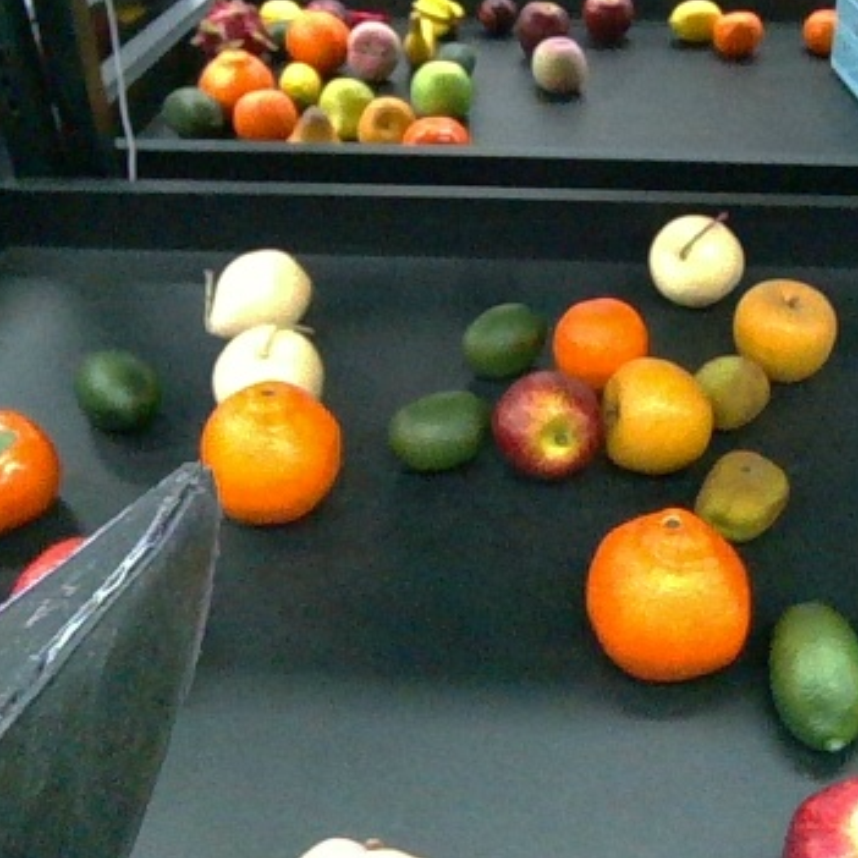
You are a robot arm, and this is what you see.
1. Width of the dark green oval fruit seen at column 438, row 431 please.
approx. 7.2cm
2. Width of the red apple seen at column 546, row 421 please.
approx. 7.9cm
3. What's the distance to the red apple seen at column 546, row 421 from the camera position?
approx. 68.8cm
